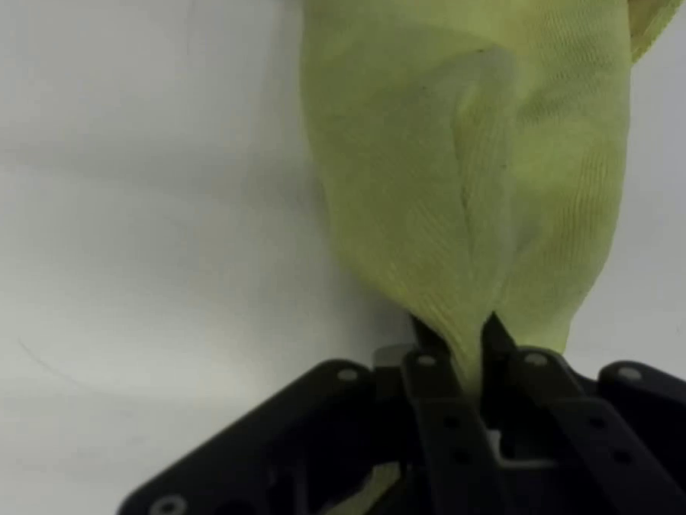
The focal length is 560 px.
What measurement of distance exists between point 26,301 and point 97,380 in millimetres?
45

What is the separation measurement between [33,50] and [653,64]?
0.938 feet

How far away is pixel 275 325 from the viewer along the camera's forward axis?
25.3 cm

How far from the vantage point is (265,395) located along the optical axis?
25.4cm

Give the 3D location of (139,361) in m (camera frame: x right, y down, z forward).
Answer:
(-0.089, 0.045, 0.246)

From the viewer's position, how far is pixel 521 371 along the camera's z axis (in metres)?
0.125

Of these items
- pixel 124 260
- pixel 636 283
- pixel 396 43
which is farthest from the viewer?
pixel 636 283

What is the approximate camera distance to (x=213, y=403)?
25.1 centimetres

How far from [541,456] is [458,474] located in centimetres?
3.1

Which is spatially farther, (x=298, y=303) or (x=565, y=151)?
(x=298, y=303)

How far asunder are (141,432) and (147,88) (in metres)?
0.150

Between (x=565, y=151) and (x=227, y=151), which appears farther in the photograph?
(x=227, y=151)

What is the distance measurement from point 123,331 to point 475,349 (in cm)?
16.5

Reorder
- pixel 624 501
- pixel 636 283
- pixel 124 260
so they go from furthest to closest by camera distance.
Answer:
pixel 636 283
pixel 124 260
pixel 624 501

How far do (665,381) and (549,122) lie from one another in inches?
4.41

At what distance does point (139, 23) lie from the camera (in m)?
0.242

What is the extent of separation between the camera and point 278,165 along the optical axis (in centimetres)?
25.1

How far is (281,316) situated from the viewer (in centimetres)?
25.3

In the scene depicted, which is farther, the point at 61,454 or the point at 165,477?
the point at 61,454

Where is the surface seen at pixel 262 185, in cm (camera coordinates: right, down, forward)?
(-3.6, -3.2, 25.0)

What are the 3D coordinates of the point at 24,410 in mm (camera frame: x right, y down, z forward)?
(-137, 66, 242)

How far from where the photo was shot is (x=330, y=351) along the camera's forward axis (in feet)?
0.842

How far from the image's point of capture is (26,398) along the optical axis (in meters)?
0.242
